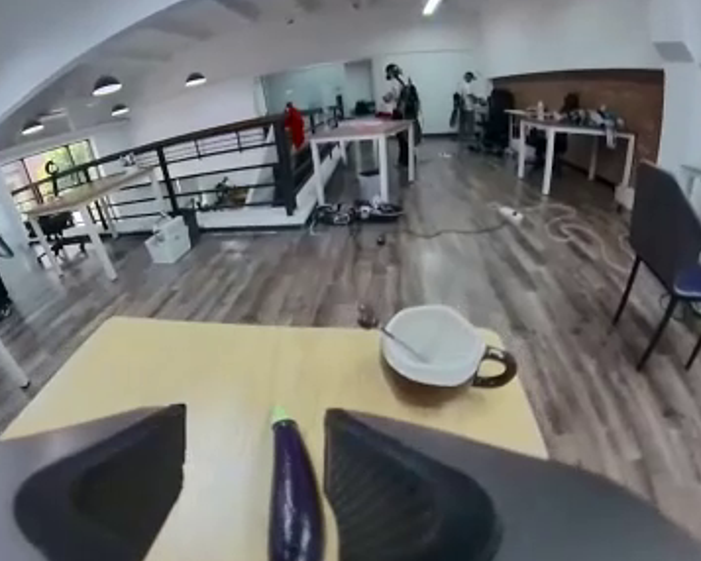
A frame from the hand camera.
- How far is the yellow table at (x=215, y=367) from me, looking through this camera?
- 13.5 in.
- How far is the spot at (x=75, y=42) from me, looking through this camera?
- 65.1 in.
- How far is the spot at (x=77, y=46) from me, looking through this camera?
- 66.2 in.
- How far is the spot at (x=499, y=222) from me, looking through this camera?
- 103.7 in.
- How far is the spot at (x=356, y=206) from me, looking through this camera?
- 106.6 in.
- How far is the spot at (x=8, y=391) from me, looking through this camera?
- 37.8 in.
